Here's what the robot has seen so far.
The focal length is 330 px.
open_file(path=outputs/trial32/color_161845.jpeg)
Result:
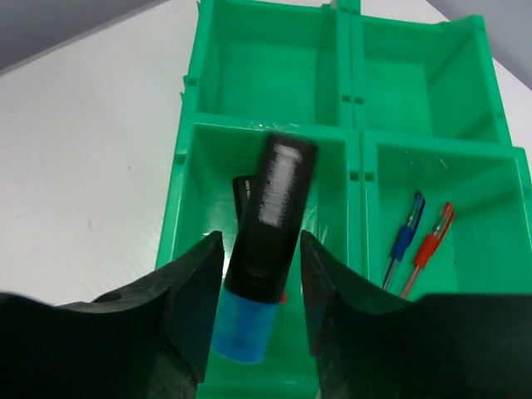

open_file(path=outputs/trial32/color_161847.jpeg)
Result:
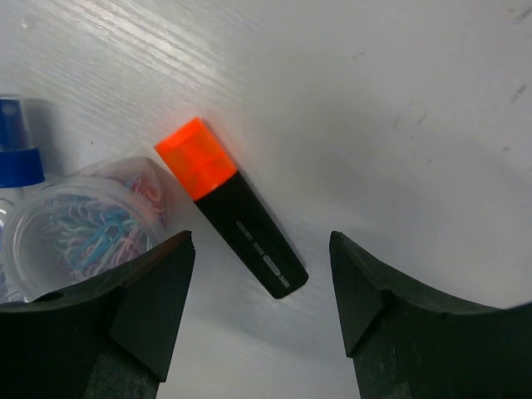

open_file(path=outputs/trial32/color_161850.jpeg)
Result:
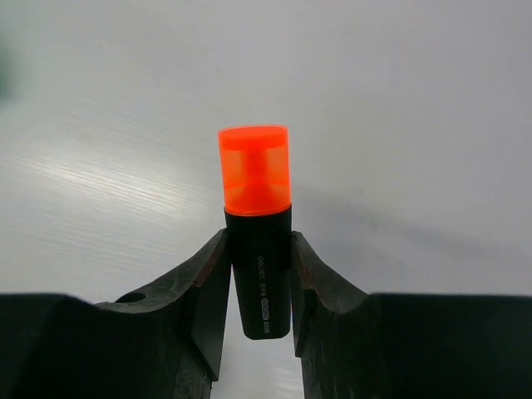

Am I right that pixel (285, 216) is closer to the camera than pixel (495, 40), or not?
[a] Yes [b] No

[a]

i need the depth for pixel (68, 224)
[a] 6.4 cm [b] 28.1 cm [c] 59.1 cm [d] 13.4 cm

[b]

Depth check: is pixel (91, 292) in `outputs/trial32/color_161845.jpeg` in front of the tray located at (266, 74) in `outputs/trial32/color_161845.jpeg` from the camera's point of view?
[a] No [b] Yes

[b]

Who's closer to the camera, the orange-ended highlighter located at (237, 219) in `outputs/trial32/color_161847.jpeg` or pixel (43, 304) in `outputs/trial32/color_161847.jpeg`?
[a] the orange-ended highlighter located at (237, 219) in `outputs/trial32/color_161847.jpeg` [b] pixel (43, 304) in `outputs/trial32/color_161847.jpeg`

[b]

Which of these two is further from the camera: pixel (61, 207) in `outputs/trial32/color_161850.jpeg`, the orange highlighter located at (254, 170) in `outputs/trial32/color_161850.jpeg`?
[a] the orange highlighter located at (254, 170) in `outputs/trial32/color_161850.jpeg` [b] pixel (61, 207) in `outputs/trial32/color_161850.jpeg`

[b]

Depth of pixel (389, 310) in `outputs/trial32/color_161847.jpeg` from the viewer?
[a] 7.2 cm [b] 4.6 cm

[a]

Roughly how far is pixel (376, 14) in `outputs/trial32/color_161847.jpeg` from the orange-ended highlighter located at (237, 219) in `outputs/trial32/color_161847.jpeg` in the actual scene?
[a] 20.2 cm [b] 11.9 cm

[b]

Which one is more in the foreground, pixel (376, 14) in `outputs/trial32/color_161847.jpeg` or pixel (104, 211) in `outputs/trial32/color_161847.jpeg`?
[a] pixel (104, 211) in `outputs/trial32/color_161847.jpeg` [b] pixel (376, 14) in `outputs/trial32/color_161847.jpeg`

[a]

